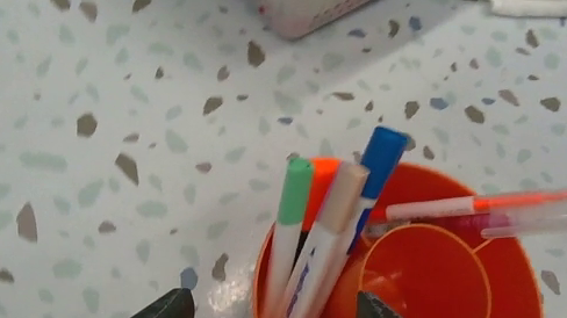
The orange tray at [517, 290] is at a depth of 246 mm.
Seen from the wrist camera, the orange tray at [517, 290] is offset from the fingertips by 129 mm right.
